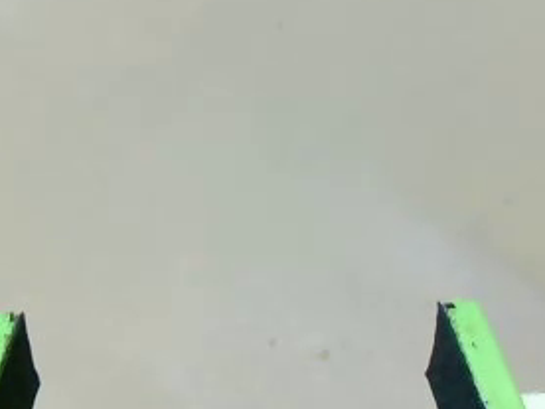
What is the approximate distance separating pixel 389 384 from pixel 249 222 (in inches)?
4.35

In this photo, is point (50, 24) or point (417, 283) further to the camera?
point (50, 24)

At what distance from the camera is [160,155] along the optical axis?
39.6 centimetres

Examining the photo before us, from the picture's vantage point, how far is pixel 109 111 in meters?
0.410

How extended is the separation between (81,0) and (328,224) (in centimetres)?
22.1

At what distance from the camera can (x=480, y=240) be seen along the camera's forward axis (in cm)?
36.2

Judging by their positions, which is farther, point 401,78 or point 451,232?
point 401,78

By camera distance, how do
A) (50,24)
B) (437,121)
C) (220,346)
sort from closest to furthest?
(220,346), (437,121), (50,24)

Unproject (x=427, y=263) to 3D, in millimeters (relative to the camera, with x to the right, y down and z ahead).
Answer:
(78, 30, 360)

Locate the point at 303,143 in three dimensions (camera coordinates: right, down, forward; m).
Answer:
(0.017, -0.033, 0.392)

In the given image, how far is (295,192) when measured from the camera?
381mm

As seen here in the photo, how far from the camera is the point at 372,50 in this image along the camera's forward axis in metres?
0.410

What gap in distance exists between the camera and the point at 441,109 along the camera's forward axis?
0.392m

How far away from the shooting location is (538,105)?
0.388 meters

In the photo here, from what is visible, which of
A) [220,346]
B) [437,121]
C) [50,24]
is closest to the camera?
[220,346]

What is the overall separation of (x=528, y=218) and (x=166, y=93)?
0.213m

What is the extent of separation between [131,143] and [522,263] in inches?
8.75

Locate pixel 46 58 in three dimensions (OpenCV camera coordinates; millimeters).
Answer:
(-141, -91, 430)

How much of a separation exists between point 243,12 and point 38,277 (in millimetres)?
198

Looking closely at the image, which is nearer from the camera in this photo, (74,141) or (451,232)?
(451,232)

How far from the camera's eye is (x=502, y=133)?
15.09 inches

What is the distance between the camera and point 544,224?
1.187ft

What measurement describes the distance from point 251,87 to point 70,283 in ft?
0.489
